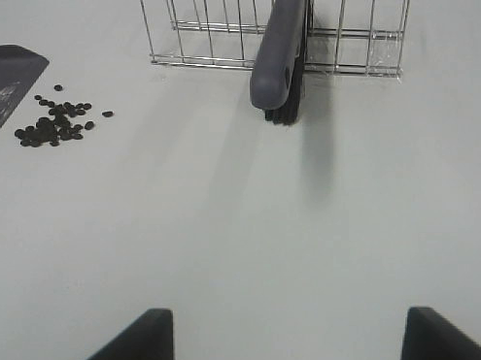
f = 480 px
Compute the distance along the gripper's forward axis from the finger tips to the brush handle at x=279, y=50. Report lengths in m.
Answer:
0.279
